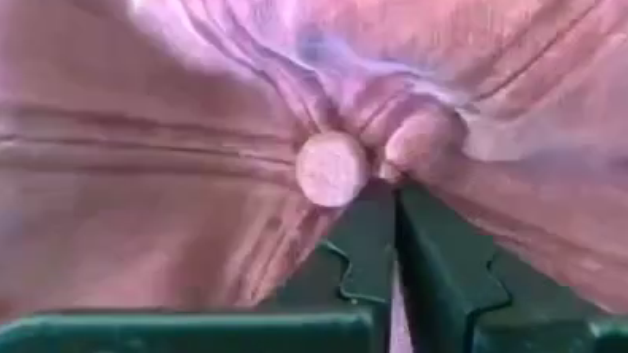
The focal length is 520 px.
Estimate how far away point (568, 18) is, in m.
0.12
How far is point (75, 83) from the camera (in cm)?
12.8
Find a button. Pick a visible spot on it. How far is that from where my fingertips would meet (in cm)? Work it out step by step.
Where the fingertips would meet: pixel (404, 209), depth ~ 11.0 cm
Button: pixel (333, 177), depth ~ 12.2 cm
Ahead = object depth - fingertip depth = 12.2 - 11.0 = 1.2 cm
Right of the fingertips ~ -1.6 cm
Down from the fingertips ~ -0.5 cm
Straight-line distance = sqrt(ahead**2 + right**2 + down**2) = sqrt(1.2**2 + (-1.6)**2 + (-0.5)**2) = 2.1 cm
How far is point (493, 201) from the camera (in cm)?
12.1
